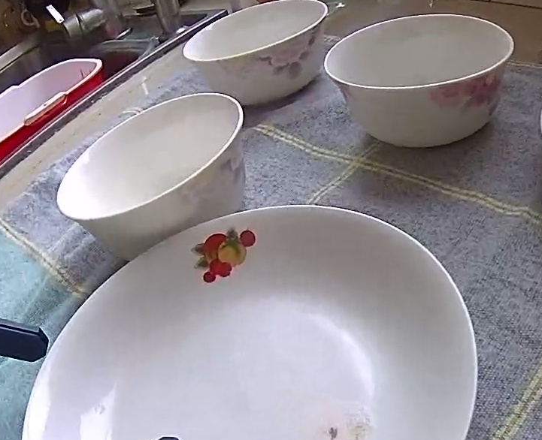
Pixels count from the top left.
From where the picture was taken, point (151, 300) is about 0.260 meters away.
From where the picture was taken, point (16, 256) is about 0.380 meters away.
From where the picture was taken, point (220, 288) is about 0.264 meters away.
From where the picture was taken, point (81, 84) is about 0.598 meters away.
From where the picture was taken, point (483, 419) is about 0.181 meters away.
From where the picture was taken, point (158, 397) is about 0.231 meters away.
